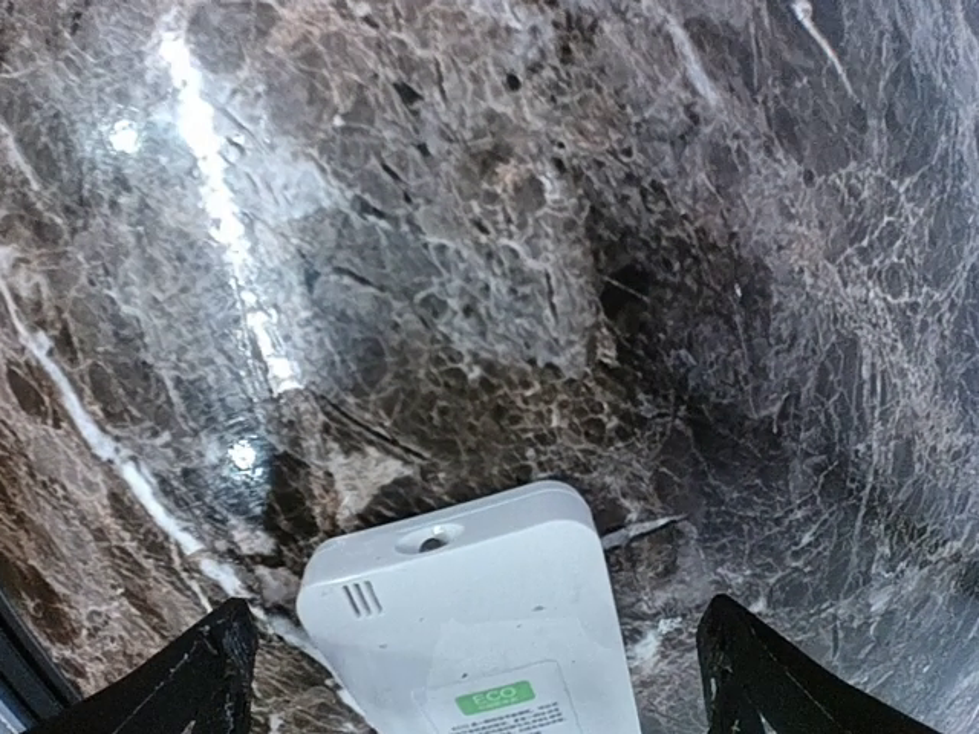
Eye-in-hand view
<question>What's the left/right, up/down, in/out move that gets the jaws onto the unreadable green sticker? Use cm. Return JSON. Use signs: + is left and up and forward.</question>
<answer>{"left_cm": -0.7, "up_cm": -0.7, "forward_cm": -1.0}</answer>
